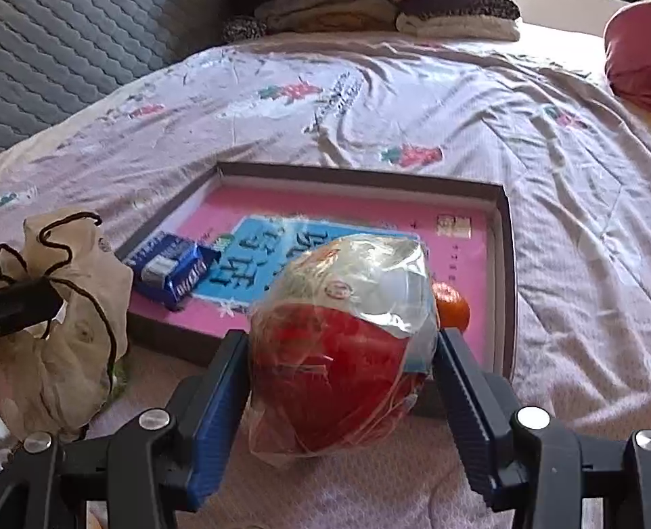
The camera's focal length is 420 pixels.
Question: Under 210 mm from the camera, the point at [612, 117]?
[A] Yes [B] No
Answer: [B]

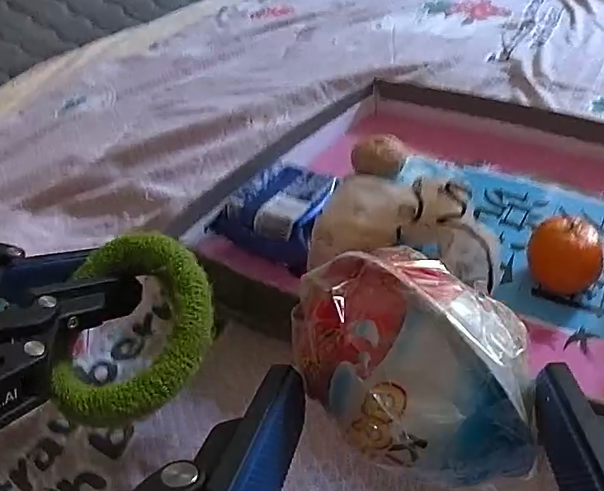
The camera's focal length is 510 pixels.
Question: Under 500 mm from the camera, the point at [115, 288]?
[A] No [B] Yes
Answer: [B]

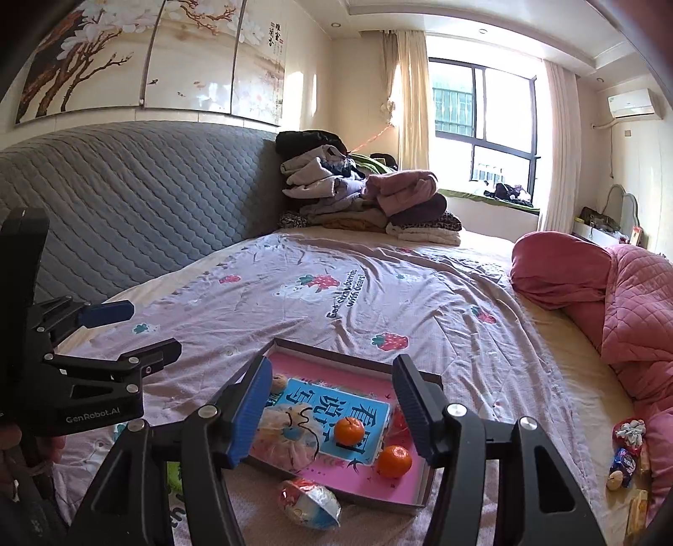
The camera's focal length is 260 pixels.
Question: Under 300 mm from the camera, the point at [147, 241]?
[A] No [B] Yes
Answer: [A]

